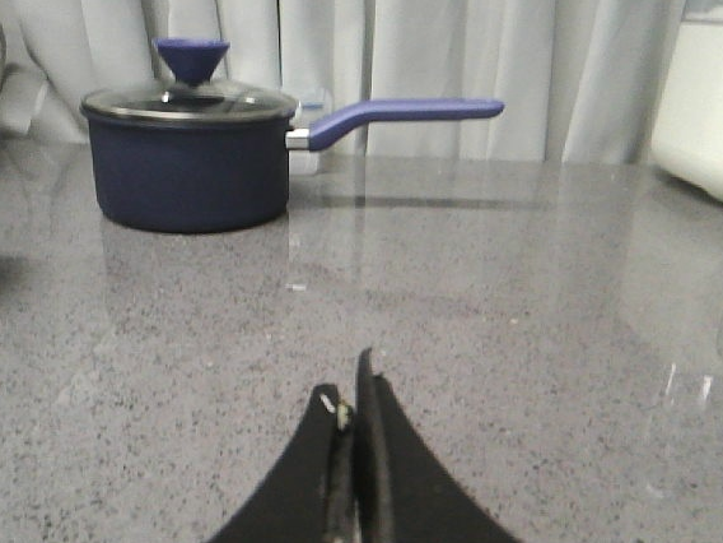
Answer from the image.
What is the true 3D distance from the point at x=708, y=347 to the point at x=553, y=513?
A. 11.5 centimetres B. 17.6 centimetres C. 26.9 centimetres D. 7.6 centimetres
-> B
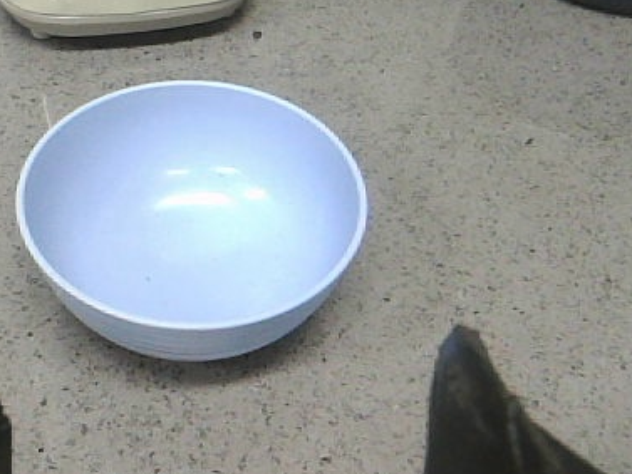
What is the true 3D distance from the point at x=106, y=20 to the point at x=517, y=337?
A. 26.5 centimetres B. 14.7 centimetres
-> A
